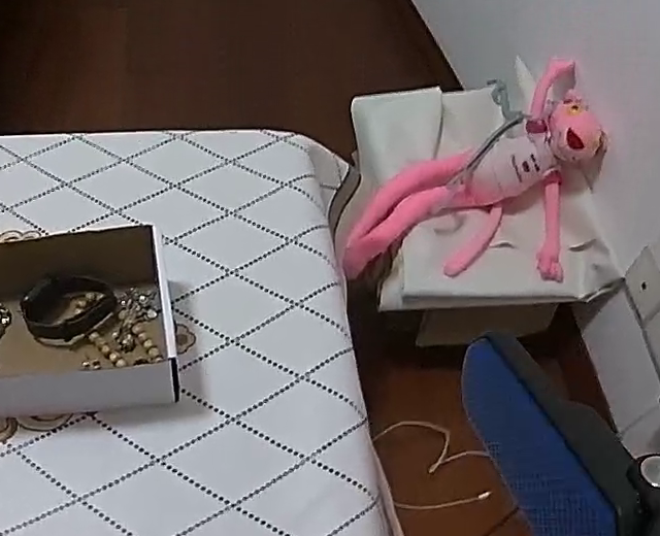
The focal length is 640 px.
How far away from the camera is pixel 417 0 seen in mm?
1490

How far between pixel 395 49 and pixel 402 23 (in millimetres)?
118

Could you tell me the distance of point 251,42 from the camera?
1470mm

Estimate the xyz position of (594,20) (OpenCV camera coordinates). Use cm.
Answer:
(40.2, -33.5, 82.5)

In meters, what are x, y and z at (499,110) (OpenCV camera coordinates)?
(0.300, -0.258, 1.054)

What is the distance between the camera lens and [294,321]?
0.511 meters

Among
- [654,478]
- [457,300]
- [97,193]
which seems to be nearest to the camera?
[654,478]

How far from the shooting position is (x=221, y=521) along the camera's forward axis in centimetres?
40.8

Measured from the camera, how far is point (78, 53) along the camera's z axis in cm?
136.9

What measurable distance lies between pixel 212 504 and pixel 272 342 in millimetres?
139

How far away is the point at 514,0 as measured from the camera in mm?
1039

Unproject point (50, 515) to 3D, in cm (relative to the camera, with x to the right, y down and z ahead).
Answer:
(-18.0, 17.8, 38.5)

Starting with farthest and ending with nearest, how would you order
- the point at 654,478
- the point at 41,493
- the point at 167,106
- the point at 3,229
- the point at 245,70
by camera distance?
the point at 245,70 → the point at 167,106 → the point at 3,229 → the point at 41,493 → the point at 654,478

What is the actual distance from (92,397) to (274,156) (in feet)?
1.011

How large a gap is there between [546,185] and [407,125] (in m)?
0.259

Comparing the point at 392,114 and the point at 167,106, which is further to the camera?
the point at 167,106

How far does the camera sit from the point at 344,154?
50.53 inches

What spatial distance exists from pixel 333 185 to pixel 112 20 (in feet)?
3.608

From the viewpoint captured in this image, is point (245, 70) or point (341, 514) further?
point (245, 70)

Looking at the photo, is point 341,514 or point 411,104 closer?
point 341,514

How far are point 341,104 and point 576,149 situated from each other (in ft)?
2.184

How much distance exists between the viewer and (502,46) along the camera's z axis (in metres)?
1.114

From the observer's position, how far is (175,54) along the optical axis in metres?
1.409
